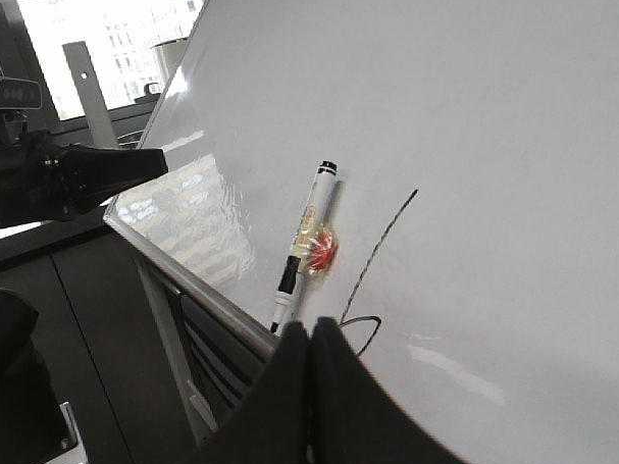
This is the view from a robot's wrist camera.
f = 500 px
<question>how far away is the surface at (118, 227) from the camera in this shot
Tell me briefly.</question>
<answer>About 83.3 cm from the camera.</answer>
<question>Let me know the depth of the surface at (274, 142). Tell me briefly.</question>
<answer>Somewhere near 52.9 cm.</answer>
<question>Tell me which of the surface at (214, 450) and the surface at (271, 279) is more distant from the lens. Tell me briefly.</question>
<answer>The farther one is the surface at (271, 279).</answer>
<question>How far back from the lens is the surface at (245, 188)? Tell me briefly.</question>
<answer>Roughly 54.3 cm from the viewpoint.</answer>
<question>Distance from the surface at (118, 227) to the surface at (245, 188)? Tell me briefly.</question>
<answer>It comes to 38.3 cm.</answer>
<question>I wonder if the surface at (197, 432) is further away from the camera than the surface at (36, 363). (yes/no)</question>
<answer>Yes</answer>
